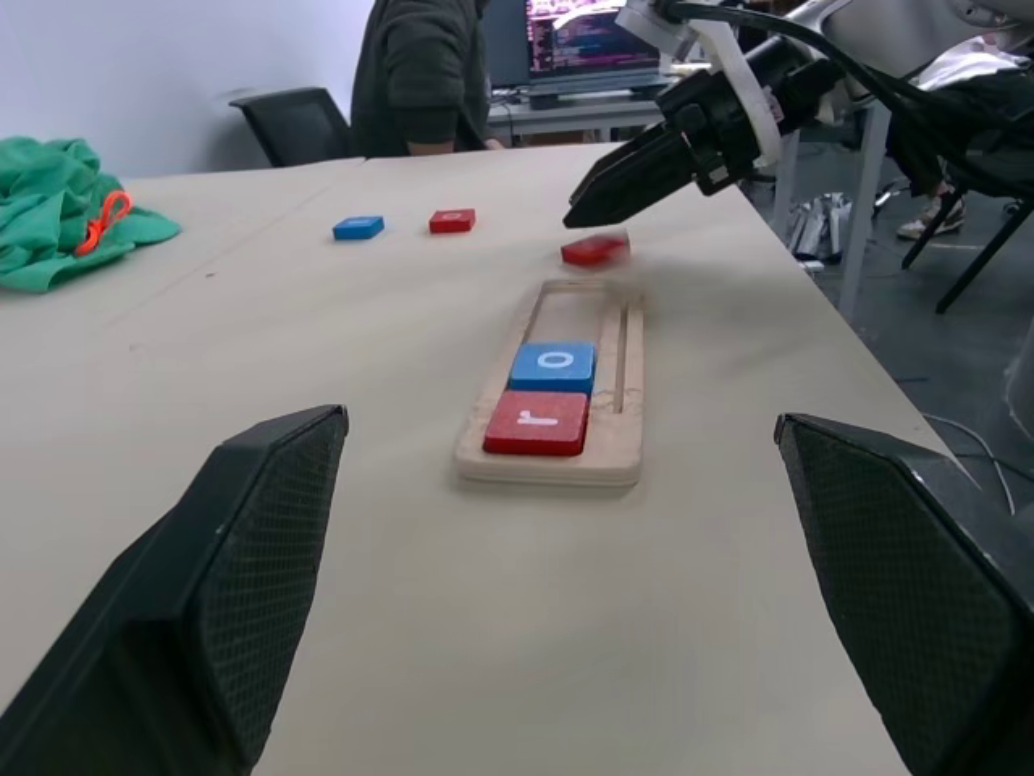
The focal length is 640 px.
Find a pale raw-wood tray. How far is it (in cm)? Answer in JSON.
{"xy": [593, 311], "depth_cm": 29.8}
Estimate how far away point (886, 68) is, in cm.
29.1
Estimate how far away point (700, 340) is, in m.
0.27
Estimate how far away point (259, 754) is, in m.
0.07
